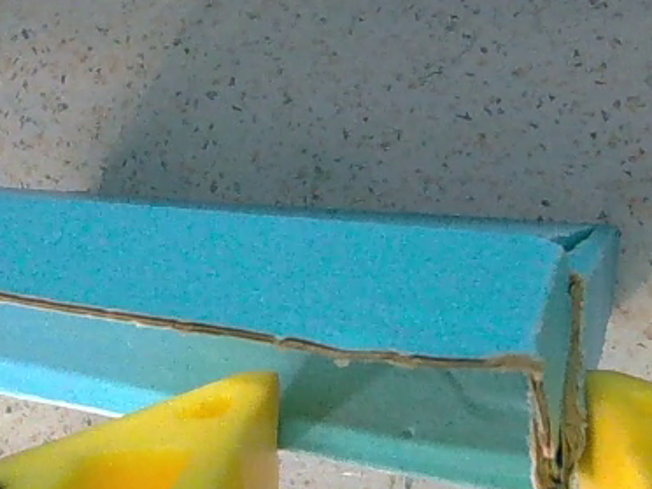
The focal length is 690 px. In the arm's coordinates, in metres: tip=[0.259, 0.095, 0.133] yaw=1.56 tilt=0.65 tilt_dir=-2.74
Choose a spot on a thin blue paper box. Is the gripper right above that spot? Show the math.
Thin blue paper box: at (430, 344)
Where the gripper would land: (429, 409)
Gap right in the picture ≈ 0.007 m
Gap up in the picture ≈ 0.012 m
Picture right, in the arm's axes = (cos(yaw), sin(yaw)) = (cos(1.56), sin(1.56)) = (0.011, 1.000)
Picture up, in the arm's axes = (-sin(yaw), cos(yaw)) = (-1.000, 0.011)
Move = gap right · picture right + gap up · picture up = 0.007 · (0.011, 1.000) + 0.012 · (-1.000, 0.011) = (-0.012, 0.007) m
New position = tip + move = (0.259, 0.095) + (-0.012, 0.007) = (0.247, 0.102) m
Length of the move = √((-0.012)² + 0.007²) = 0.014 m
Lined up (within 0.02 m)? 0.014 < 0.02, so yes
